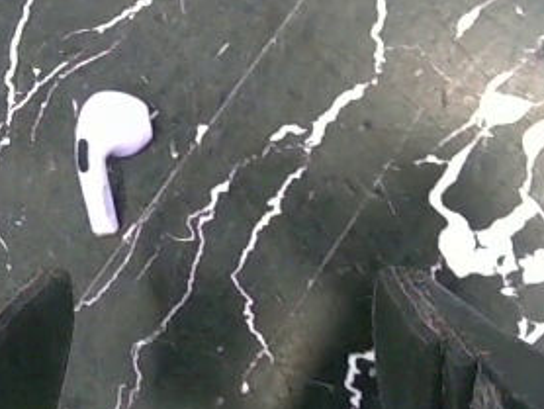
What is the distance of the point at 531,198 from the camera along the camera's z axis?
0.528 ft

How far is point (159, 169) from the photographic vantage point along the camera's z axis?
0.180 m

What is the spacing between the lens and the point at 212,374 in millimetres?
179

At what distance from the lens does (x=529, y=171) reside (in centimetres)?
16.1

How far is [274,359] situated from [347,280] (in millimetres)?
25

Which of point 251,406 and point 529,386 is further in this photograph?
point 251,406

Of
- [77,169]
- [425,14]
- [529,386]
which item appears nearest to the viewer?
[529,386]

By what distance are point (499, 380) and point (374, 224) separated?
0.273 ft

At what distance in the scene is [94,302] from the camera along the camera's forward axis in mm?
185

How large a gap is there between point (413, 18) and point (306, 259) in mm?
57

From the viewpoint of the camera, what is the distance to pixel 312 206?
0.563 feet

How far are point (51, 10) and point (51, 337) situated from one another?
8.9 cm

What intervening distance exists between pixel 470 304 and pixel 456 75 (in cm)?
4.9

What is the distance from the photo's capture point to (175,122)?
0.178m

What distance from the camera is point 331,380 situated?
0.172 meters

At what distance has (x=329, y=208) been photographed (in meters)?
0.171

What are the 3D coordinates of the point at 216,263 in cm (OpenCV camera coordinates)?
(-1.3, 1.3, 17.7)

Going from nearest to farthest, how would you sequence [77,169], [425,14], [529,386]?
[529,386] < [425,14] < [77,169]

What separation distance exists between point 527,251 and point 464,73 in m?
0.040

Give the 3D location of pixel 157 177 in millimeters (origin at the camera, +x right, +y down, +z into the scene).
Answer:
(-27, -6, 180)

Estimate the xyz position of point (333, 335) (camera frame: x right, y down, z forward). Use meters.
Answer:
(0.014, 0.029, 0.172)

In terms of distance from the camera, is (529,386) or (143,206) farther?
(143,206)
